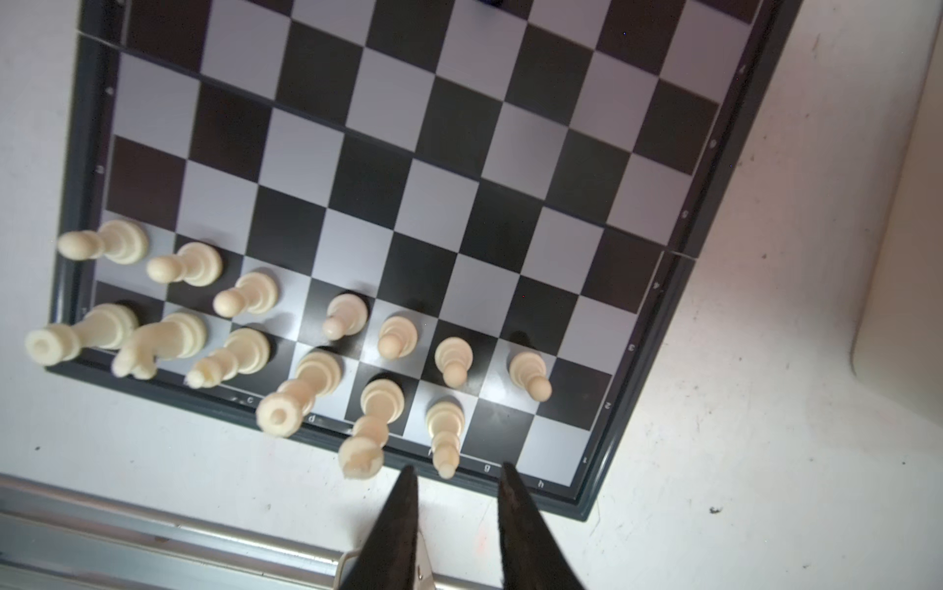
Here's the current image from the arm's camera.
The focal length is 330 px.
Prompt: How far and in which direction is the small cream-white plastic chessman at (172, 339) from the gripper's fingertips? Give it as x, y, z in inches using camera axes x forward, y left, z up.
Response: 1.2, 4.2, 1.4

